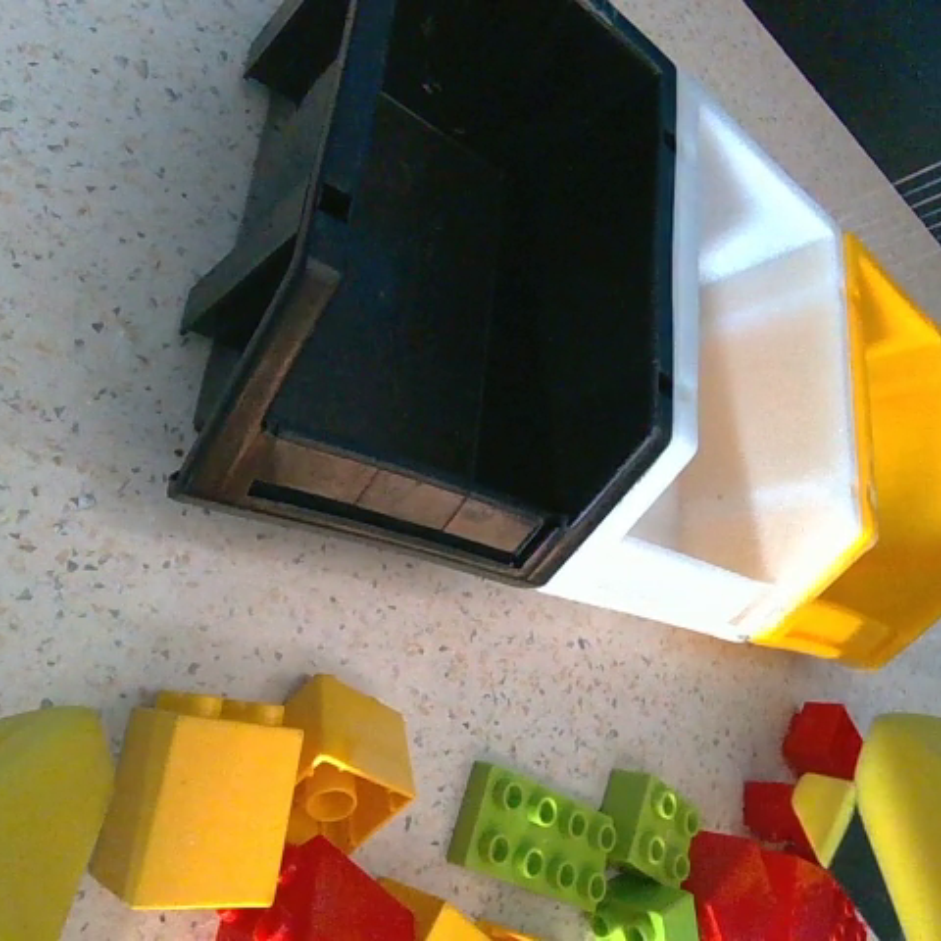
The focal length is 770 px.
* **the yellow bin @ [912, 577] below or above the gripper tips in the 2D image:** above
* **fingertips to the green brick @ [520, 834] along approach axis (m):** 0.10
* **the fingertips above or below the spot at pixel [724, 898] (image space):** above
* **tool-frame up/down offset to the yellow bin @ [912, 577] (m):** down: 0.15
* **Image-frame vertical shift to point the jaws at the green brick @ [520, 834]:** down
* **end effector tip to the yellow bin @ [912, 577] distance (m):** 0.36
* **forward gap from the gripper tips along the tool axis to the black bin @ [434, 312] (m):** 0.20
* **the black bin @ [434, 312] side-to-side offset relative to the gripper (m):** left: 0.02
